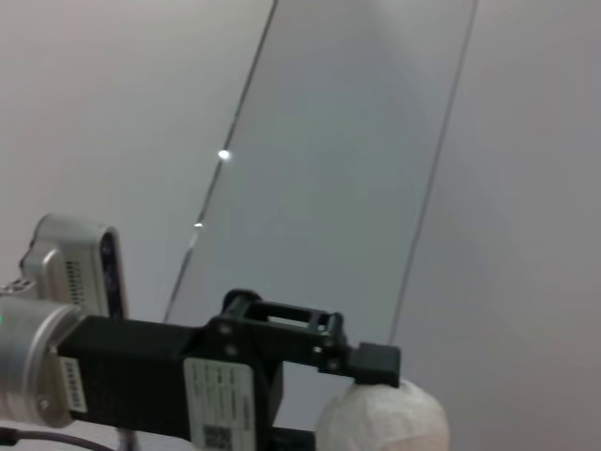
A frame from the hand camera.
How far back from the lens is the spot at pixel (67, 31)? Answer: 0.752 metres
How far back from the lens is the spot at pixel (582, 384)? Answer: 0.484 metres
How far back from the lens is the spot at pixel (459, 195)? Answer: 0.634 metres
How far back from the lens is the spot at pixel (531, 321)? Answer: 0.528 metres
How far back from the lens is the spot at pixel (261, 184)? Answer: 0.860 metres
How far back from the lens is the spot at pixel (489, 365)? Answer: 0.538 metres
